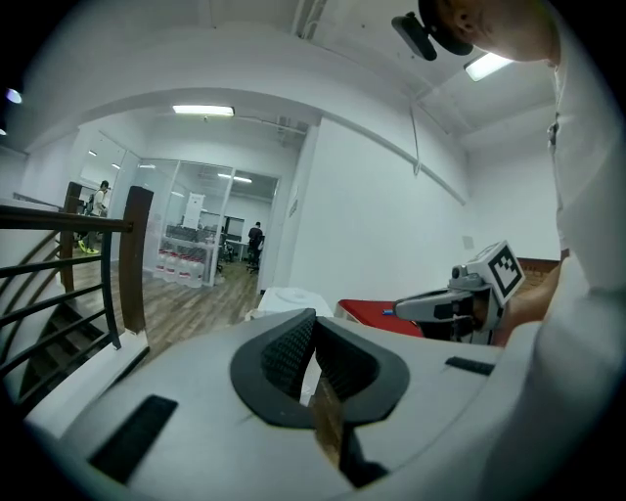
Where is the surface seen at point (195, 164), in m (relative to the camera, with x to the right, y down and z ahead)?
(-2.501, -1.688, 2.383)

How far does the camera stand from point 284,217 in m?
2.882

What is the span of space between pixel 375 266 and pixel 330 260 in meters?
0.397

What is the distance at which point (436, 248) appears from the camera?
4.471 ft

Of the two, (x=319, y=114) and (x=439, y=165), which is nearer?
(x=319, y=114)

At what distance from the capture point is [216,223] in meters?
2.607

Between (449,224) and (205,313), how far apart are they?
3.316 meters

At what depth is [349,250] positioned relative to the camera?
3.478ft

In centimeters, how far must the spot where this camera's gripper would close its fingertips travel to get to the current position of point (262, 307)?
47.1

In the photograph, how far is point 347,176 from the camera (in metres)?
1.043

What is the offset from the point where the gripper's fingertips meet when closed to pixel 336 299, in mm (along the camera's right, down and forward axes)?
(164, 355, 934)

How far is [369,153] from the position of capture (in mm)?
1096

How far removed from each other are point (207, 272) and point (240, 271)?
171.3 centimetres

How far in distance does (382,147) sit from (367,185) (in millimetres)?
476

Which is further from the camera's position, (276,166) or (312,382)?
(276,166)

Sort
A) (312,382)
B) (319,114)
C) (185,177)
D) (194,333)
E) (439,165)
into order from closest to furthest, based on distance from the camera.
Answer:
(312,382) < (319,114) < (194,333) < (439,165) < (185,177)

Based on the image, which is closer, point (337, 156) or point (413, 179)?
point (337, 156)

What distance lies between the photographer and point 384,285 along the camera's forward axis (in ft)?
3.808

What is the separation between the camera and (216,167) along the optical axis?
2.526 m

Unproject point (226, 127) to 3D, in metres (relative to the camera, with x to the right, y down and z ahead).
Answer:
(-1.908, -2.565, 2.433)

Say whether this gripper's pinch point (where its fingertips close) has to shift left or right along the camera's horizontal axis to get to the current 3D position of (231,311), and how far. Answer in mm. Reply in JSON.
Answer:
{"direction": "left", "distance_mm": 1180}

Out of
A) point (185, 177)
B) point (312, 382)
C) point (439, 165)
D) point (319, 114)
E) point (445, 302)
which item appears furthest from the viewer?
point (185, 177)

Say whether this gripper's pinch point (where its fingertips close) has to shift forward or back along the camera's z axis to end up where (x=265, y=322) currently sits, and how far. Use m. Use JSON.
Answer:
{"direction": "back", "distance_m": 0.024}

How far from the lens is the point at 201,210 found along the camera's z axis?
97.94 inches

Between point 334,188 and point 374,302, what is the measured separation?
0.925m

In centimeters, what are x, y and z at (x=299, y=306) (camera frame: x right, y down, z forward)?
(-5.7, 25.4, 57.4)

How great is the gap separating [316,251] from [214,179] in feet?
9.541
